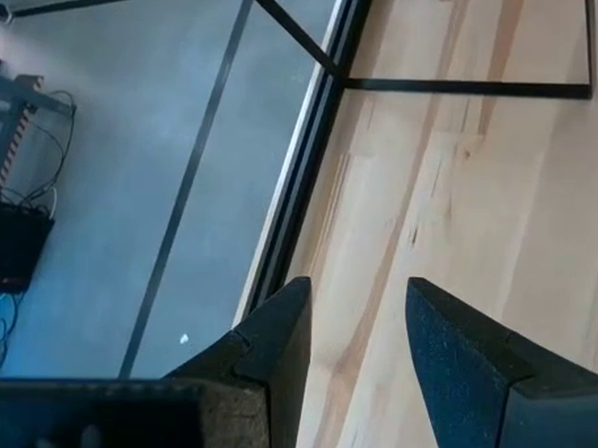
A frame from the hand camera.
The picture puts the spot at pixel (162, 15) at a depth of 2.39 metres.
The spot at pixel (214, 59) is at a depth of 2.01 metres.
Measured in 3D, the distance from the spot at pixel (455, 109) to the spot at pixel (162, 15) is 2.48 metres.
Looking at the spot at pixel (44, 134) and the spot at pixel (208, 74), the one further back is the spot at pixel (44, 134).
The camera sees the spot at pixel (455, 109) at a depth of 0.33 metres.
